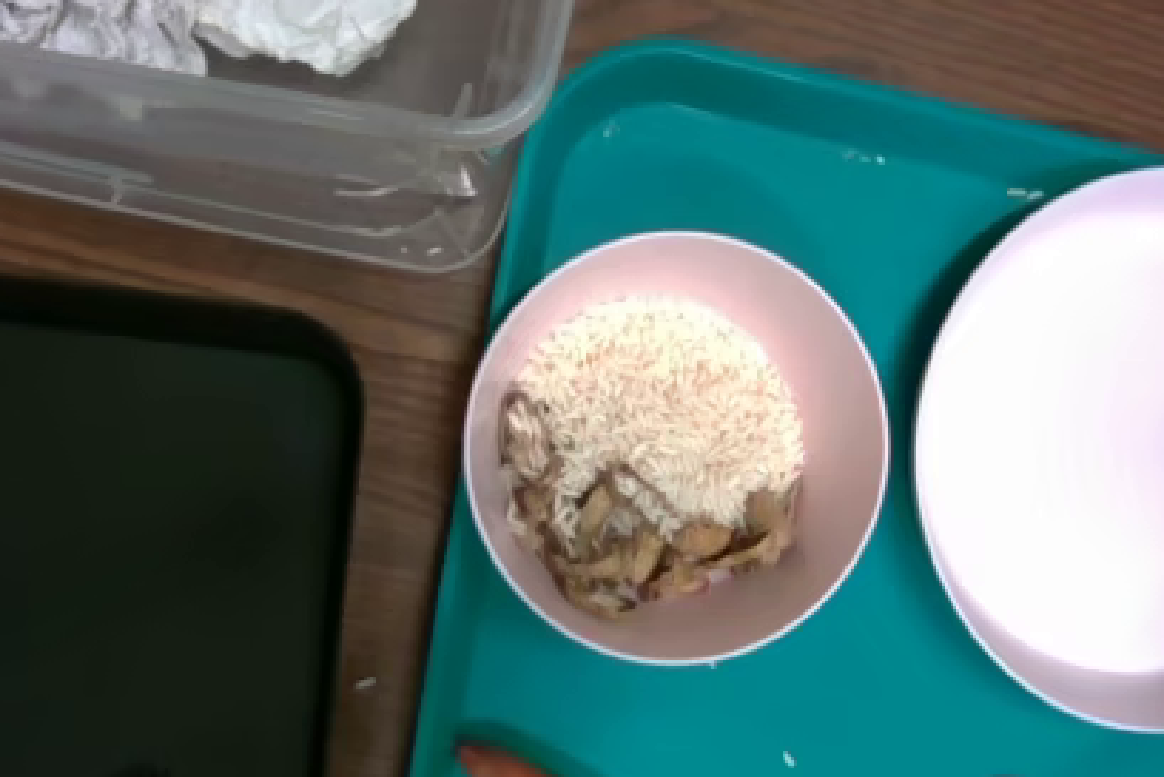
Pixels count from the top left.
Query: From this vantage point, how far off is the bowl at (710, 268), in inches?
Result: 10.5 in
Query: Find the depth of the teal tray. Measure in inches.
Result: 12.2 in
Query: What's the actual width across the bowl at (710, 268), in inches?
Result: 4.7 in
